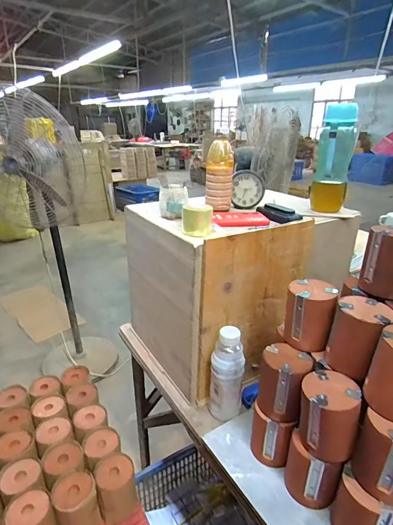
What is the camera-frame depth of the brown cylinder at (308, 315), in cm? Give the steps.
Opposite edges: (311, 279), (311, 353)
Physical size across the view ≈ 12.6 cm
Size in pixels = 353 − 279 = 74 px
Focal length ≈ 330 px
Depth = focal length × physical size ÷ size in pixels = 330 × 12.6 ÷ 74 = 56.2 cm
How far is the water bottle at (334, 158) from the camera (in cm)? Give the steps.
Opposite edges: (346, 102), (323, 213)
Physical size across the view ≈ 25.9 cm
Size in pixels = √((346 − 323)² + (213 − 102)²) = 113 px
Depth = focal length × physical size ÷ size in pixels = 330 × 25.9 ÷ 113 = 75.6 cm
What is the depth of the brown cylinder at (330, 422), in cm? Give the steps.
Opposite edges: (332, 370), (326, 462)
Physical size across the view ≈ 13.5 cm
Size in pixels = √((332 − 326)² + (462 − 370)²) = 92 px
Depth = focal length × physical size ÷ size in pixels = 330 × 13.5 ÷ 92 = 48.4 cm
